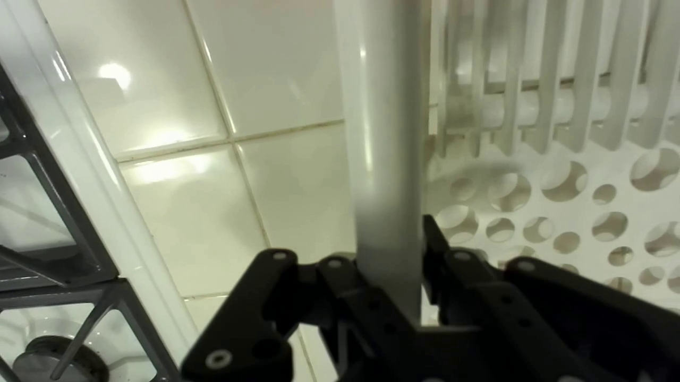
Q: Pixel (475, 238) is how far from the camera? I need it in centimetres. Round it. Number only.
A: 22
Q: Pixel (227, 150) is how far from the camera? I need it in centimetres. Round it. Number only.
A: 24
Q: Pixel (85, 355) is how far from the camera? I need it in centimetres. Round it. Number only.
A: 37
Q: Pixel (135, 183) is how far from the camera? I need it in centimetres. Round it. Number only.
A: 25
